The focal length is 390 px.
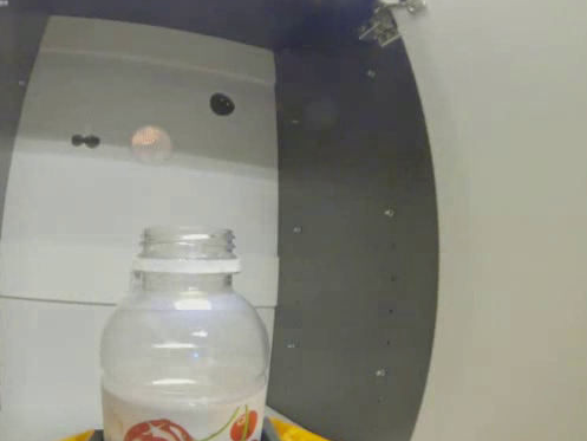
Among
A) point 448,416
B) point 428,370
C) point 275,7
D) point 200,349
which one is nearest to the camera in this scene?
point 200,349

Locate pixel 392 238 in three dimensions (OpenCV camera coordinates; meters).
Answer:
(0.088, 0.016, 0.323)

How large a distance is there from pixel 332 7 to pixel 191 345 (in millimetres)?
468

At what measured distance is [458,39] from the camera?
25.2 centimetres

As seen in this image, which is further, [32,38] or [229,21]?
[229,21]

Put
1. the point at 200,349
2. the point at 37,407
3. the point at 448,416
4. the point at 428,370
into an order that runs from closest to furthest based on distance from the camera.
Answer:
the point at 200,349 → the point at 448,416 → the point at 428,370 → the point at 37,407

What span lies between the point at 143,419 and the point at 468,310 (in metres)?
0.22

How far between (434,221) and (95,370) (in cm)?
36.9

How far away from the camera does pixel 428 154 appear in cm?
28.9

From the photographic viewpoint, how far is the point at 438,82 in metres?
0.28

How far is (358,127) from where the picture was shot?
37.4 cm

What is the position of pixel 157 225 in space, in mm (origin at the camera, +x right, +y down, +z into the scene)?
(-152, 6, 406)

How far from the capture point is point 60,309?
0.33 m

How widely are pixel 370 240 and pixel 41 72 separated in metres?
0.44

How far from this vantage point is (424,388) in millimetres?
254

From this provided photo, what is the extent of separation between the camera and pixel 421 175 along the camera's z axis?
29.7 cm

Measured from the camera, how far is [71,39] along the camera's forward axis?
1.269ft

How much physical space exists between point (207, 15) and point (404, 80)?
305mm

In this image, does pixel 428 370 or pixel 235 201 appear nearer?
pixel 428 370

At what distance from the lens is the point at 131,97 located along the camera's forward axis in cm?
42.0

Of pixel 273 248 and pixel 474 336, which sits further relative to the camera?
pixel 273 248

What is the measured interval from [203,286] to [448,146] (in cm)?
23.5

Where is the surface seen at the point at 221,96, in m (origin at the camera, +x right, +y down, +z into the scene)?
(-0.091, -0.196, 0.492)
